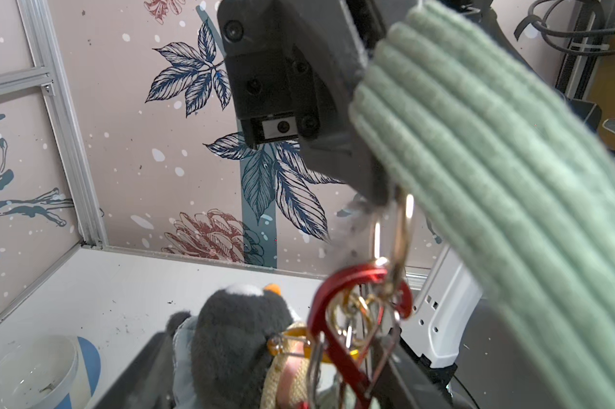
the bag located at (x=521, y=207) left-right relation to gripper = Right
